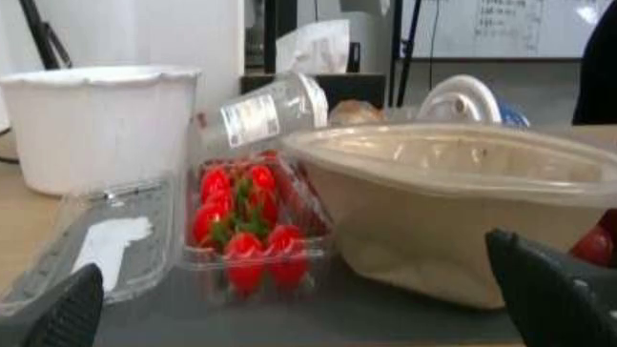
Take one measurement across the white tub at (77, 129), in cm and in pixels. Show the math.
Real span ≈ 17.2 cm
Endpoints: (15, 135), (189, 121)
Span in the image = sqrt((189 - 15)^2 + (135 - 121)^2) = 175 px
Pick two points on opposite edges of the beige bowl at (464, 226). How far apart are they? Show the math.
Real span ≈ 11.6 cm
Endpoints: (453, 301), (480, 124)
Span in the image = sqrt((480 - 453)^2 + (301 - 124)^2) = 179 px
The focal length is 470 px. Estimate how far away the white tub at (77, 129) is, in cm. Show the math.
Depth = focal length * real span / span in the image = 470 * 17.2 / 175 = 46.2 cm
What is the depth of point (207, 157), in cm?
48.2
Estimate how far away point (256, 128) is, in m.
0.486
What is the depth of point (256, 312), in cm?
26.1
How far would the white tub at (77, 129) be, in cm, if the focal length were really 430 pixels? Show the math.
Depth = focal length * real span / span in the image = 430 * 17.2 / 175 = 42.3 cm
